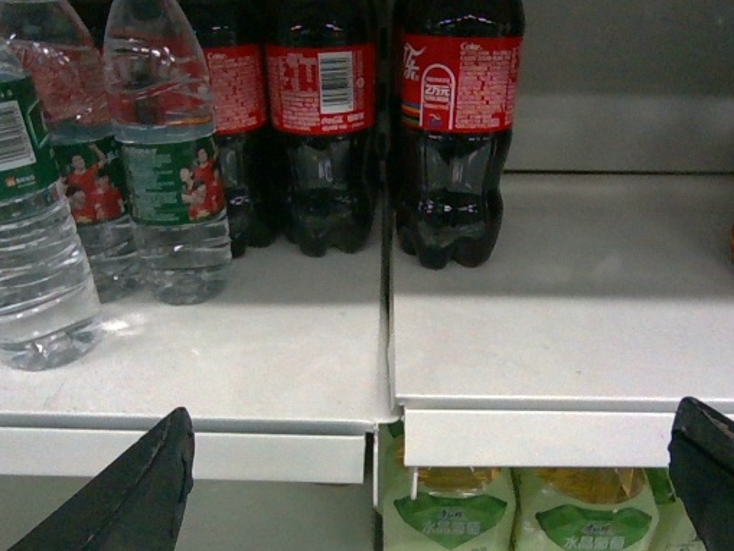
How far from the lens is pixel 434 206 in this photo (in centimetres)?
41.3

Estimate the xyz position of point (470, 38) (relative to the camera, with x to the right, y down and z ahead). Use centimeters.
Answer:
(6.5, -14.8, 36.3)

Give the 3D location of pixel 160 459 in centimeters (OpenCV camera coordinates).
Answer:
(-3.0, 2.7, 8.5)

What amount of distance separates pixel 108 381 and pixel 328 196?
0.201 m

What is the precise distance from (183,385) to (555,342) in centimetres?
22.4

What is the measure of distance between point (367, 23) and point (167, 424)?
36.6 centimetres

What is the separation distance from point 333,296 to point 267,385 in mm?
103

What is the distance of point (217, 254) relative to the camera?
15.85 inches

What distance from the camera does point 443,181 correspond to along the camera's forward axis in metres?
0.402

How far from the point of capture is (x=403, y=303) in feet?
1.285

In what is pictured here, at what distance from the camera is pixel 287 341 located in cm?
37.1

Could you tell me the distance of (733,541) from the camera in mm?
81

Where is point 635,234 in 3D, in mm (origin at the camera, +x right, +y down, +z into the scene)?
(230, -35, 492)

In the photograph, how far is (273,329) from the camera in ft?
1.255

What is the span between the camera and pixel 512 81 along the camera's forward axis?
0.386 meters

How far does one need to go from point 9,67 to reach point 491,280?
0.315 m

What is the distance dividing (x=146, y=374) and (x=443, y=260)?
0.218m

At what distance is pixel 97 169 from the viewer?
365 millimetres
